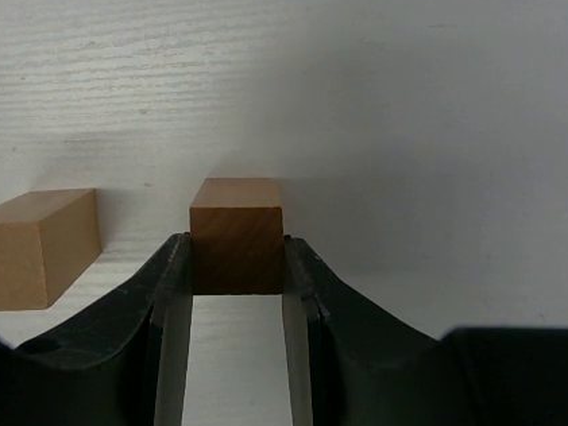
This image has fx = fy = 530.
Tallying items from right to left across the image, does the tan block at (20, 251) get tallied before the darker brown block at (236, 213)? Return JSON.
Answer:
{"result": "no"}
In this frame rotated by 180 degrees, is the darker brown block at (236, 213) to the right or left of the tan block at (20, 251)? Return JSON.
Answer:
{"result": "left"}
